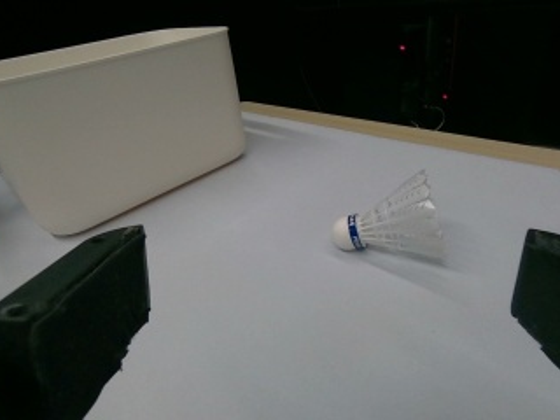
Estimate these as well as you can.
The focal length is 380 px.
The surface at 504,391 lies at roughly 18.1 cm from the camera.
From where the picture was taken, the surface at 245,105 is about 72.0 cm away.
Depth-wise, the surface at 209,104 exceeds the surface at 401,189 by 15.0 cm.
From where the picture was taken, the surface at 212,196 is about 39.7 cm away.
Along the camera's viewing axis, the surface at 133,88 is 35.0 cm out.
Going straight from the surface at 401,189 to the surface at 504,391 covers 13.2 cm.
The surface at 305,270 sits 27.9 cm from the camera.
